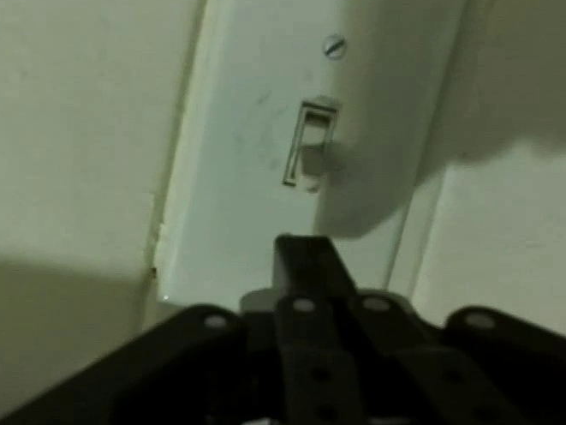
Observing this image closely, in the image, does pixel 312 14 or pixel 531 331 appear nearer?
pixel 531 331

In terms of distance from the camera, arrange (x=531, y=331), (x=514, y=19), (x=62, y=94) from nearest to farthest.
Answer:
(x=531, y=331) → (x=62, y=94) → (x=514, y=19)

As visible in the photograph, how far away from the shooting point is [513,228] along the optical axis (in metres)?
0.211

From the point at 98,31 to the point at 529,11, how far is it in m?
0.129

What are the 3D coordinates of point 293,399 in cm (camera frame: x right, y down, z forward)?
(0.1, 2.7, 9.3)

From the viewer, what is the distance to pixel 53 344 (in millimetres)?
192

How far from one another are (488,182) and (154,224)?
4.13 inches

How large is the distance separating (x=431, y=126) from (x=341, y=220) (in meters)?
0.040

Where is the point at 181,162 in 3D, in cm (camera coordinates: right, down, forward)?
(-3.1, -1.5, 19.0)

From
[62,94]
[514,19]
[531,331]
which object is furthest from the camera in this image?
[514,19]

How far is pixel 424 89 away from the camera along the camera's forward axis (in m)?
0.197

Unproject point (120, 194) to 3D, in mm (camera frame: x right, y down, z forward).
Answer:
(-50, -5, 189)

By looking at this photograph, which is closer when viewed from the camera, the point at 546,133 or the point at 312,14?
the point at 312,14

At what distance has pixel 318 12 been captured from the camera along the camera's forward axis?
18.7cm

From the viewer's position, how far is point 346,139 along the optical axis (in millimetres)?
194

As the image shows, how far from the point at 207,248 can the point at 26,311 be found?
6.1cm

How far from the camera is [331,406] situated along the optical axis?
0.092 m

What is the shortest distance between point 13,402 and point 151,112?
4.06 inches

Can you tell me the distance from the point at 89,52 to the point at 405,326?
0.394ft

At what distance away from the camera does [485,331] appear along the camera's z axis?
0.123 m

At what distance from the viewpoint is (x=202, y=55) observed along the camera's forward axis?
186mm

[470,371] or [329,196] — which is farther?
[329,196]

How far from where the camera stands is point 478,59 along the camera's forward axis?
201 millimetres
